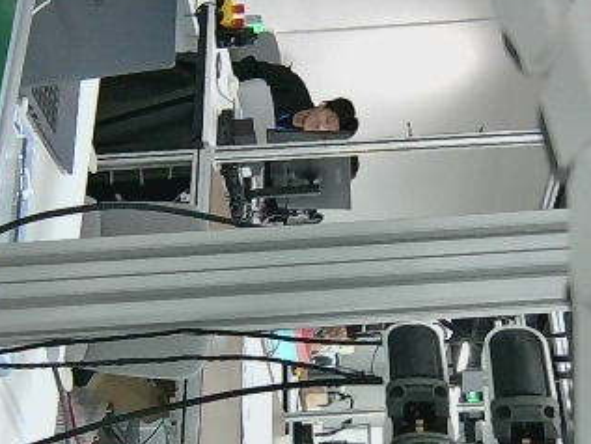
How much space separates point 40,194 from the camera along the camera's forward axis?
1.25 m

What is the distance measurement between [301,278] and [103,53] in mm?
756

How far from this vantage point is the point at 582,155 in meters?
0.10

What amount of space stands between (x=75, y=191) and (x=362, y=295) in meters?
0.97

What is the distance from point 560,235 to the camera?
1.744 feet

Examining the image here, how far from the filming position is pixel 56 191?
132.8 cm

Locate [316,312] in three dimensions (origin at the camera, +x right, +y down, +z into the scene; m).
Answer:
(0.013, 0.056, 0.529)

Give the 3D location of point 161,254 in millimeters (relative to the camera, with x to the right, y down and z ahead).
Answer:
(-84, 21, 549)

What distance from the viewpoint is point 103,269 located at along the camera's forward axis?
547mm

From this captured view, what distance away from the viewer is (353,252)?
0.54m

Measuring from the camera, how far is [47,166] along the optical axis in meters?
1.29

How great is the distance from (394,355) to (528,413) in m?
0.04

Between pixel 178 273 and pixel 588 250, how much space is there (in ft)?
1.50

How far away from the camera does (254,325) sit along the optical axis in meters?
0.53

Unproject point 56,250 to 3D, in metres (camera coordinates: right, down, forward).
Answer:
(-0.151, 0.019, 0.557)

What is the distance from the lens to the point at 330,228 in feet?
1.81
